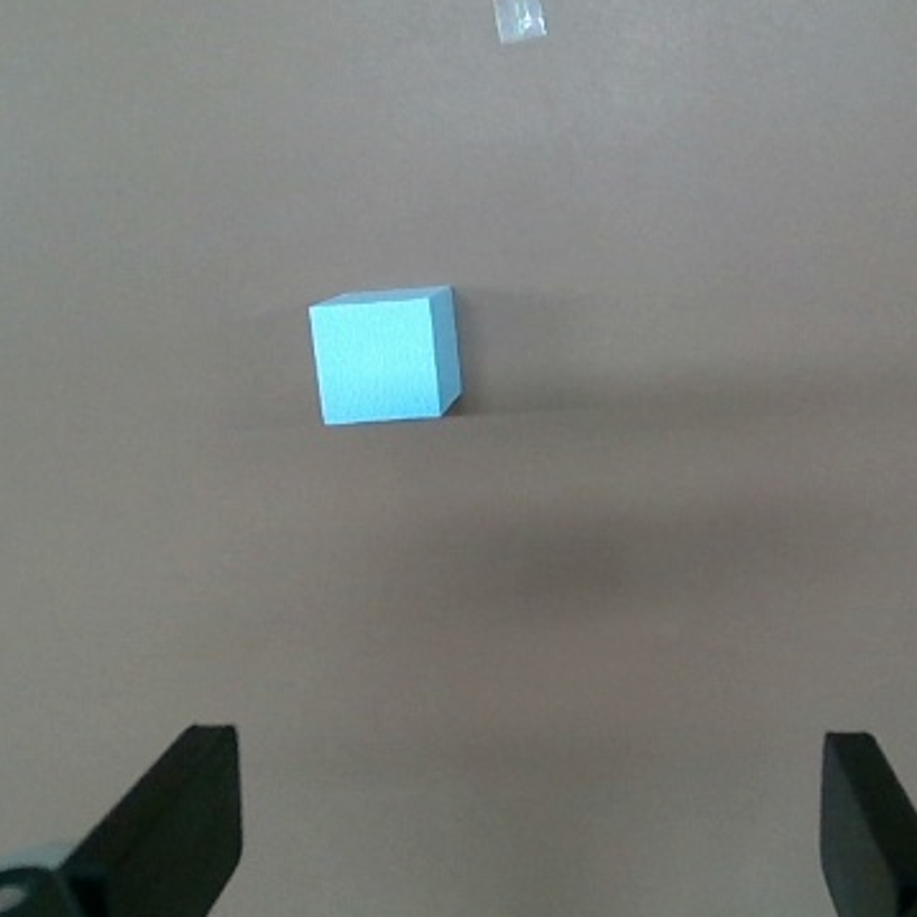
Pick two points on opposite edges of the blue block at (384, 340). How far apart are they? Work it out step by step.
Real size: about 6.3 cm
Opposite edges: (380, 293), (392, 420)
Size in pixels = sqrt((392 - 380)^2 + (420 - 293)^2) = 128 px
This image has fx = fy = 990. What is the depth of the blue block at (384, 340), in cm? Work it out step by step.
Distance from the camera = focal length * real size / size in pixels = 990 * 6.3 / 128 = 48.7 cm
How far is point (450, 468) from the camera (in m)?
0.556
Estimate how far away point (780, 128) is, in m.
0.508
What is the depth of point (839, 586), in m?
0.562
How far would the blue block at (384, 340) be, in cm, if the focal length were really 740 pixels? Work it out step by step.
Distance from the camera = focal length * real size / size in pixels = 740 * 6.3 / 128 = 36.4 cm
